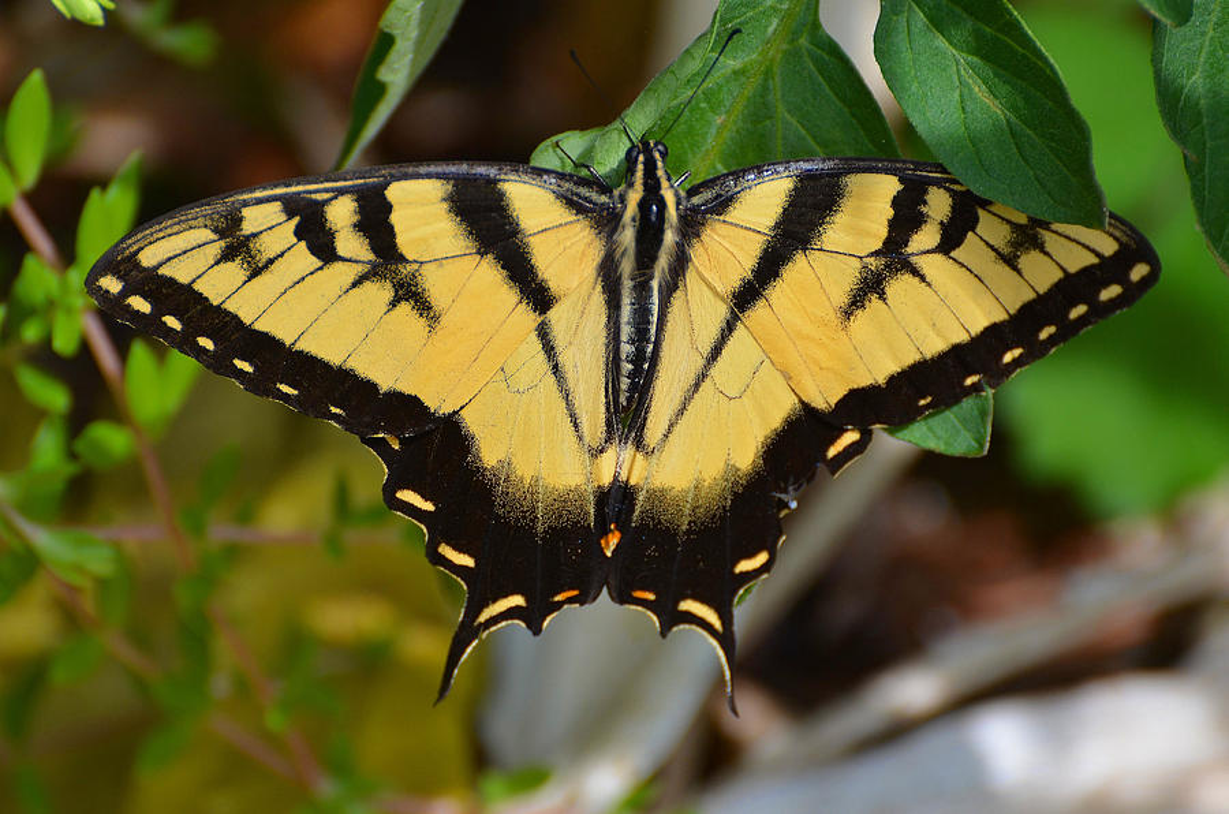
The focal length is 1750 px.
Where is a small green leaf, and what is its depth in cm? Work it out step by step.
Location: (108, 213)
Opposite edges: (78, 267), (139, 153)
Size in pixels = sqrt((139 - 78)^2 + (267 - 153)^2) = 129 px
Actual size ≈ 1.1 cm
Distance from the camera = focal length * actual size / size in pixels = 1750 * 1.1 / 129 = 14.9 cm
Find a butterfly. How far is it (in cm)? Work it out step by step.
Location: (611, 351)
Opposite edges: (119, 318), (1151, 277)
Size in pixels = sqrt((1151 - 119)^2 + (318 - 277)^2) = 1033 px
Actual size ≈ 9.5 cm
Distance from the camera = focal length * actual size / size in pixels = 1750 * 9.5 / 1033 = 16.1 cm
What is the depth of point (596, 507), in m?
0.17
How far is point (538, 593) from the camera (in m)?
0.17
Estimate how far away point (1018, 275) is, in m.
0.15
